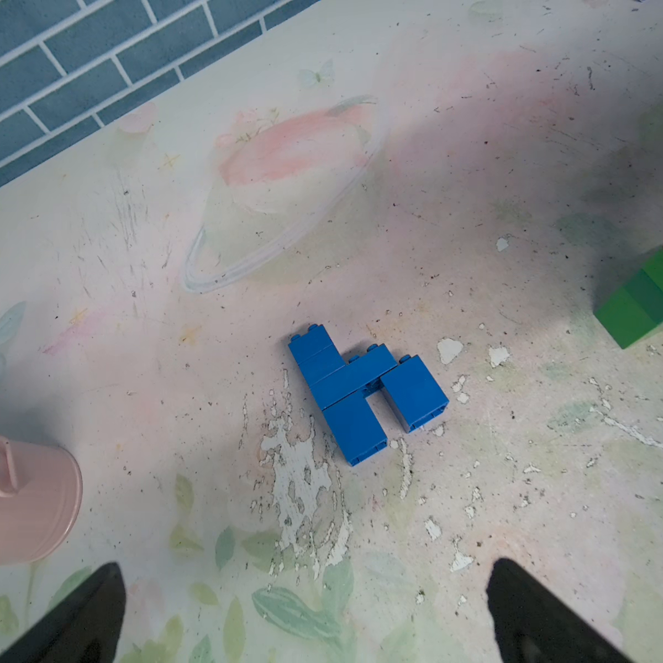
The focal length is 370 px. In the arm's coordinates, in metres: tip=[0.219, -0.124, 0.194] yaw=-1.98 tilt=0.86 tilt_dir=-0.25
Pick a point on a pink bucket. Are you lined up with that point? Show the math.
Pink bucket: at (6, 491)
Spot straight below the gripper: (355, 530)
Error right in the image ≈ -0.231 m
Error up in the image ≈ 0.026 m
Image right, in the arm's axes = (cos(yaw), sin(yaw)) = (cos(-1.98), sin(-1.98)) = (-0.398, -0.917)
Image up, in the arm's axes = (-sin(yaw), cos(yaw)) = (0.917, -0.398)
Move = error right × image right + error up × image up = -0.231 × (-0.398, -0.917) + 0.026 × (0.917, -0.398) = (0.116, 0.201) m
New position = tip + move = (0.219, -0.124) + (0.116, 0.201) = (0.335, 0.077) m
Distance to move = √(0.116² + 0.201²) = 0.232 m
Lined up (within 0.02 m)? 0.232 ≥ 0.02, so no
